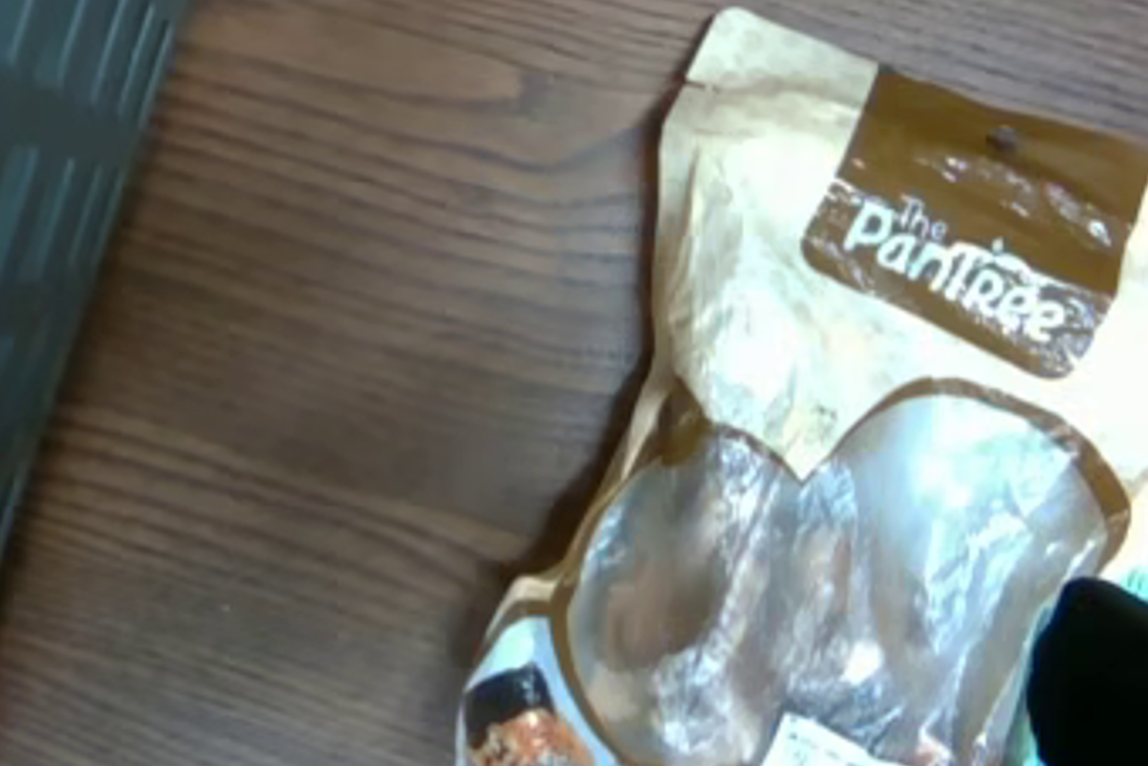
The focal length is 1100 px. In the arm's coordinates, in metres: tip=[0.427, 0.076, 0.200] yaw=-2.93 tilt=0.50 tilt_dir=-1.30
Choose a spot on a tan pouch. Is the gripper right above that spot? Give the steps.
Tan pouch: at (990, 305)
Spot straight below the gripper: (473, 414)
Gap right in the image ≈ 0.130 m
Gap up in the image ≈ 0.032 m
Image right, in the arm's axes = (cos(yaw), sin(yaw)) = (cos(-2.93), sin(-2.93)) = (-0.978, -0.210)
Image up, in the arm's axes = (-sin(yaw), cos(yaw)) = (0.210, -0.978)
Move = gap right × image right + gap up × image up = 0.130 × (-0.978, -0.210) + 0.032 × (0.210, -0.978) = (-0.120, -0.059) m
Goal = tip + move = (0.427, 0.076) + (-0.120, -0.059) = (0.307, 0.017) m
Length of the move = √((-0.120)² + (-0.059)²) = 0.134 m
Lined up (within 0.02 m)? 0.134 ≥ 0.02, so no
